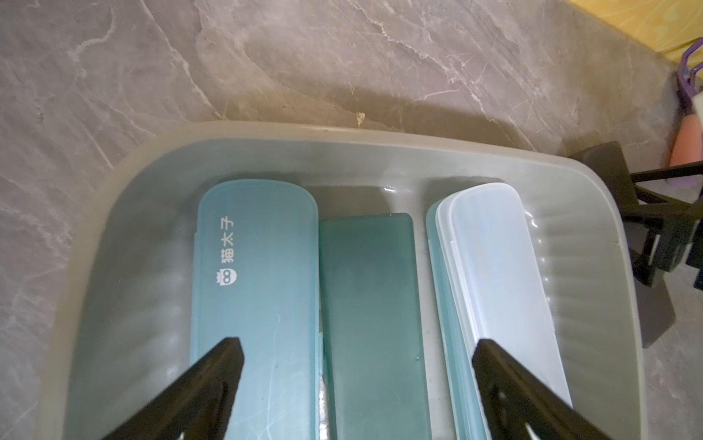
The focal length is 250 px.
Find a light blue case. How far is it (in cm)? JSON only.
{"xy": [255, 283], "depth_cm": 15.2}
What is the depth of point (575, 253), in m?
0.23
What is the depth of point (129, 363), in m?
0.13
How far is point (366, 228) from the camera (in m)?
0.17
